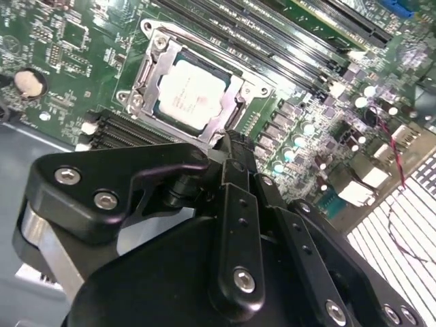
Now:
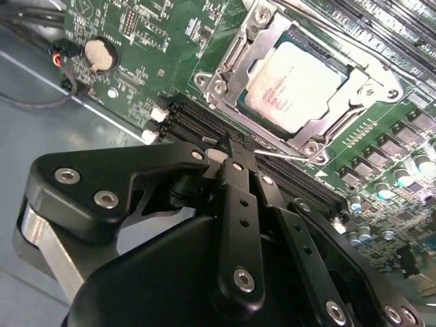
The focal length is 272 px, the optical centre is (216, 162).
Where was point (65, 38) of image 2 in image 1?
out of view
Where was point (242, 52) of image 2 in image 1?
[151, 71]
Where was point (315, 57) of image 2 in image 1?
[205, 70]
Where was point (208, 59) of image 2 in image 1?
[126, 79]
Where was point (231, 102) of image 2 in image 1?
[148, 111]
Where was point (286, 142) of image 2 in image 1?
[197, 138]
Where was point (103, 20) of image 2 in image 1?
[31, 54]
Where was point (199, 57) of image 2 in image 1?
[117, 78]
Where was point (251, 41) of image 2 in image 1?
[155, 62]
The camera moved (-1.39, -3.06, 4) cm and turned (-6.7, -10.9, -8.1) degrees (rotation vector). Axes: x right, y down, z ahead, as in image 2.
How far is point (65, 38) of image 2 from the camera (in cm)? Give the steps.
Match in image 1: out of view, so can't triangulate
Depth ≈ 17.9 cm
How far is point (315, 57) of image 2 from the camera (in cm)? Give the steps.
Match in image 1: (205, 70)
Lens distortion: small
Corrected for the turn = (205, 70) rotated by (6.7, 10.9, 8.1) degrees = (274, 34)
Parallax in x = 274 − 315 = -41 px
Pixels from centre = 274 − 216 = 58 px
Depth = (focal length × move right − pixels from centre × move ahead) / parallax = (272 × (-1.39) − 58 × 4) / (-41) = (-378.08 − 232) / (-41) = -610.08 / (-41) = 14.9 cm
